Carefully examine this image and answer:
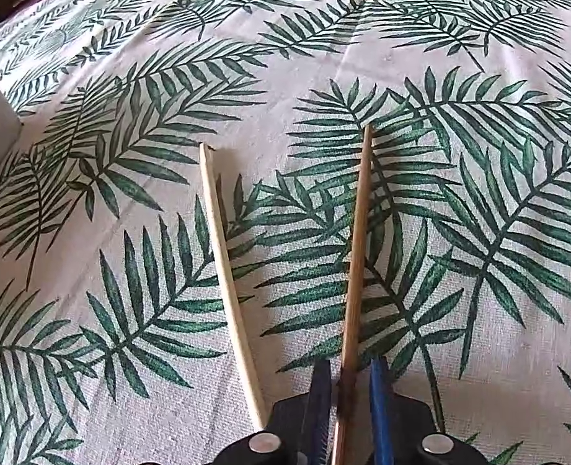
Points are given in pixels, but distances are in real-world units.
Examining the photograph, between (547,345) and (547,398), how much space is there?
21 millimetres

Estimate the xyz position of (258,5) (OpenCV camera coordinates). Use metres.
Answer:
(-0.031, -0.197, 0.290)

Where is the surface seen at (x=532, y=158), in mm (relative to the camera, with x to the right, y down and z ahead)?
(122, -41, 161)

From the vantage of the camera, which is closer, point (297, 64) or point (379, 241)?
point (379, 241)

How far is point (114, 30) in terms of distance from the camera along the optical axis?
0.327 metres

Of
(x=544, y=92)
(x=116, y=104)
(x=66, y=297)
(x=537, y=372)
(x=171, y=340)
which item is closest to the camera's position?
(x=537, y=372)

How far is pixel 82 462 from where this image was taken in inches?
4.67

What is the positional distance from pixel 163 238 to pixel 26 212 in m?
0.115

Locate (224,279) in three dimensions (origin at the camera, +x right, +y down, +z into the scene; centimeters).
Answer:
(-2.4, 1.8, 14.7)

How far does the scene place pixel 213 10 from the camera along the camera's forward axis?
0.300 metres

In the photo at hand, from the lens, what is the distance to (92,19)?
373 mm

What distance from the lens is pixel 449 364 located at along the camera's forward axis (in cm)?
11.9

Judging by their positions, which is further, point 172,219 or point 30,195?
point 30,195

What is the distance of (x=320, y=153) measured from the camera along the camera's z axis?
18.0 centimetres

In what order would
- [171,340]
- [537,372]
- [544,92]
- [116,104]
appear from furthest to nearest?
[116,104]
[544,92]
[171,340]
[537,372]

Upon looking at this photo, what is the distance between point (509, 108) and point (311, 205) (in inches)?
5.19

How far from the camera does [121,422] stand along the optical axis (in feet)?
0.413

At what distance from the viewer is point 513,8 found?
0.260m

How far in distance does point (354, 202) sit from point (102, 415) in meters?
0.138

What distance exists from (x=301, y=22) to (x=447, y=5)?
125 millimetres

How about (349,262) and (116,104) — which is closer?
(349,262)

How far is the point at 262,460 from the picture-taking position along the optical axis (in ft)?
0.230

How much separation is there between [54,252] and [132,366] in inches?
3.34
